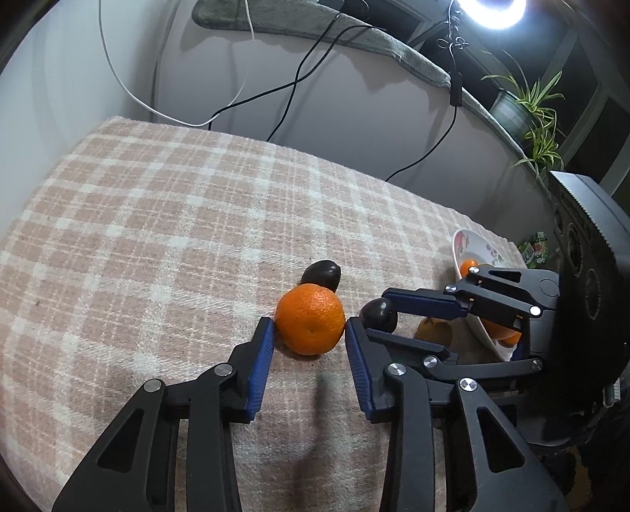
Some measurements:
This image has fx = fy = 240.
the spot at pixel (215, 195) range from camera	169 mm
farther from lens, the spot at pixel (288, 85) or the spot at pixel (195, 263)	the spot at pixel (288, 85)
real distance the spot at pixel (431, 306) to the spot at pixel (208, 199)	172 mm
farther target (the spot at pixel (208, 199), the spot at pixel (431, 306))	the spot at pixel (208, 199)
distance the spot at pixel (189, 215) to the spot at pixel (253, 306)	79 mm
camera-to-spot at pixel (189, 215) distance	150 mm
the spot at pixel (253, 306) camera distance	132 mm
